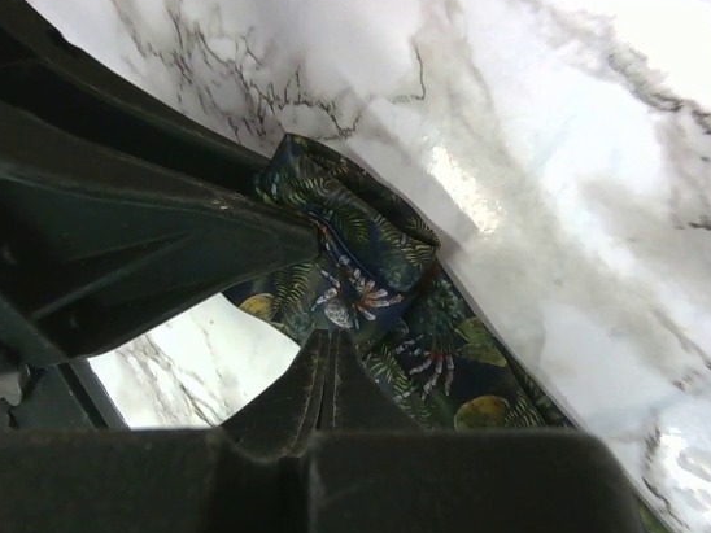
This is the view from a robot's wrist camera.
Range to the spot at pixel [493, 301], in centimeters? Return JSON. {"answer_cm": 15.9}
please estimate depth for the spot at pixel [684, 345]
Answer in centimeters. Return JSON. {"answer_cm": 13.4}
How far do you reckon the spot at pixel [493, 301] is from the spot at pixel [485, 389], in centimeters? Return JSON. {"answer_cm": 2.7}
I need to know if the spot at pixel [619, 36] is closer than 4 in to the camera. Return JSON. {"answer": false}
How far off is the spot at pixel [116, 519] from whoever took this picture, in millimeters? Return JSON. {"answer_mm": 30}
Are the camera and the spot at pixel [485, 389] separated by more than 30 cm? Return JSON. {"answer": false}
